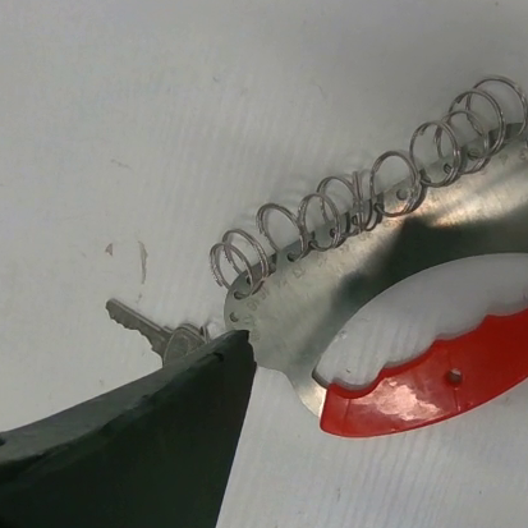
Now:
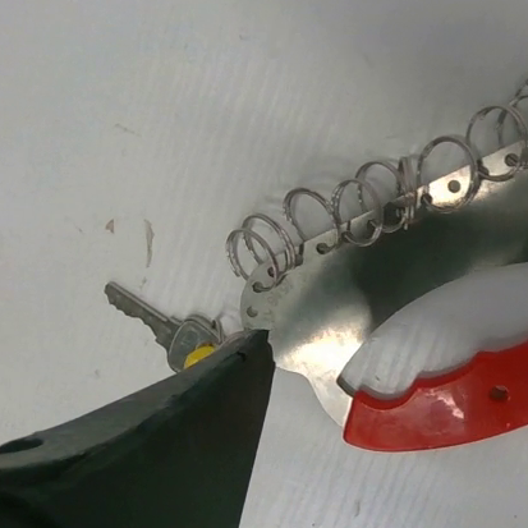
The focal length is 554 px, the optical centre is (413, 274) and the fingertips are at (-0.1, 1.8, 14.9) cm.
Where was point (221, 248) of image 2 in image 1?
[206, 262]
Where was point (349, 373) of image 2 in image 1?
[323, 368]
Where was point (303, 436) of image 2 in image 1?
[285, 428]
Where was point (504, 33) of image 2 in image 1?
[435, 60]
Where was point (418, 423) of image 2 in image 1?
[386, 409]
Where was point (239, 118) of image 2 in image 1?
[217, 146]
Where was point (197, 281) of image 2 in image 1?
[186, 294]
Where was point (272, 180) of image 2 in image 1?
[247, 200]
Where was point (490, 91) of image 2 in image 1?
[428, 108]
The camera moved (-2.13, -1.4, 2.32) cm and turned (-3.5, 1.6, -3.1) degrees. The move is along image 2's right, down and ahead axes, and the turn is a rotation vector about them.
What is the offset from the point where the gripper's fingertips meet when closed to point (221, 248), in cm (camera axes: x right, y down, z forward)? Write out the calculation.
In image 1: (206, 262)
Lens distortion: small
With the camera's turn undone = (206, 262) rotated by (3.5, -1.6, 3.1) degrees = (189, 216)
Parallax in x = 189 - 221 = -32 px
Pixels from centre = 189 - 413 = -224 px
Depth = (focal length * move right - pixels from centre * move ahead) / parallax = (554 * (-2.13) - (-224) * 2.32) / (-32) = (-1180.02 - (-519.68)) / (-32) = -660.34 / (-32) = 20.6 cm
Right of the camera = (x - centre x) * depth / focal length = (221 - 413) * 20.6 / 554 = -7.1 cm
Down from the camera = (y - centre y) * depth / focal length = (248 - 274) * 20.6 / 554 = -1.0 cm
Offset = (right, down, depth) - fingertips = (-7.1, -1.0, 20.6) - (-0.1, 1.8, 14.9) = (-7.0, -2.8, 5.7) cm
Would the fingertips close on that exact spot? no
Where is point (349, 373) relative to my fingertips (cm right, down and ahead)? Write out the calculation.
In image 1: (323, 368)
Lens distortion: small
With the camera's turn undone = (323, 368) rotated by (3.5, -1.6, 3.1) degrees = (304, 329)
Parallax in x = 304 - 349 = -45 px
Pixels from centre = 304 - 413 = -109 px
Depth = (focal length * move right - pixels from centre * move ahead) / parallax = (554 * (-2.13) - (-109) * 2.32) / (-45) = (-1180.02 - (-252.88)) / (-45) = -927.14 / (-45) = 20.6 cm
Right of the camera = (x - centre x) * depth / focal length = (349 - 413) * 20.6 / 554 = -2.4 cm
Down from the camera = (y - centre y) * depth / focal length = (373 - 274) * 20.6 / 554 = 3.7 cm
Offset = (right, down, depth) - fingertips = (-2.4, 3.7, 20.6) - (-0.1, 1.8, 14.9) = (-2.3, 1.9, 5.7) cm
Would the fingertips close on that exact spot? no
